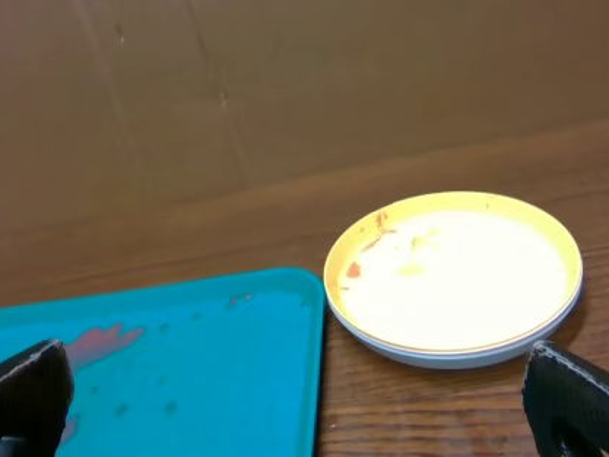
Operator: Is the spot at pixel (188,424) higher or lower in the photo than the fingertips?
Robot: lower
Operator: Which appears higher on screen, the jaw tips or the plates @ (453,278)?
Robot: the plates @ (453,278)
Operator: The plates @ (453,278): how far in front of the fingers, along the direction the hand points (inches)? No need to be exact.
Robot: roughly 9 in
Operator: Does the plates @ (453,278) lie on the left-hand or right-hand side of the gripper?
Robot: right
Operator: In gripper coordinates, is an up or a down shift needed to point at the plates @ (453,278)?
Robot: down
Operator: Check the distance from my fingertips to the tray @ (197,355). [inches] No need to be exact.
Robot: roughly 12 in
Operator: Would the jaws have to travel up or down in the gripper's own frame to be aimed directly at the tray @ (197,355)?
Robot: down
